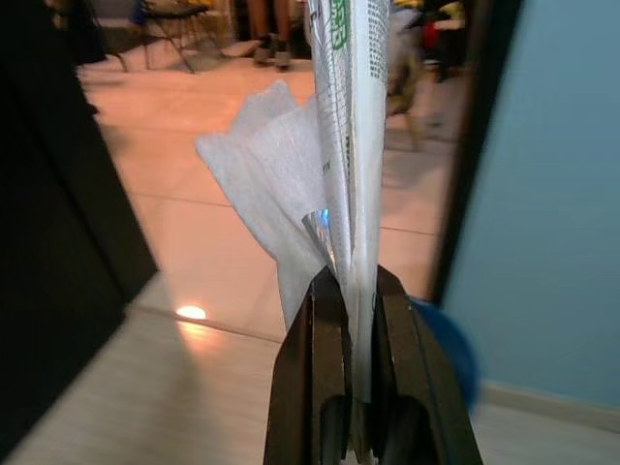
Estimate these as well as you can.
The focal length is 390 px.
- Checking: how far is the crumpled white tissue at pixel (266, 184) from my camera right now?
[1] 133 millimetres
[2] 253 millimetres
- [1]
- What's the distance from my viewpoint to the spot at (322, 290)?
[1] 176 millimetres
[2] 120 millimetres
[3] 82 millimetres
- [3]
- Is it the flat white packet at pixel (357, 145) or the spot at (319, 205) that's closer to the camera?
[1] the spot at (319, 205)
[2] the flat white packet at pixel (357, 145)
- [2]
- i need the depth for the spot at (41, 304)
[1] 281 millimetres
[2] 850 millimetres
[3] 1479 millimetres
[4] 489 millimetres
- [2]
- How far is the spot at (127, 449) from me, looking through this camera?
[1] 816 millimetres
[2] 1182 millimetres
- [1]
- distance from camera to the spot at (374, 319)?
[1] 301 millimetres
[2] 153 millimetres
[3] 78 millimetres
- [3]
- So how far away from us is the spot at (604, 427) in this picture?
[1] 806 millimetres
[2] 284 millimetres
[3] 169 millimetres
[4] 478 millimetres
- [1]
- i need the depth for the spot at (487, 106)
[1] 639 millimetres
[2] 456 millimetres
- [2]
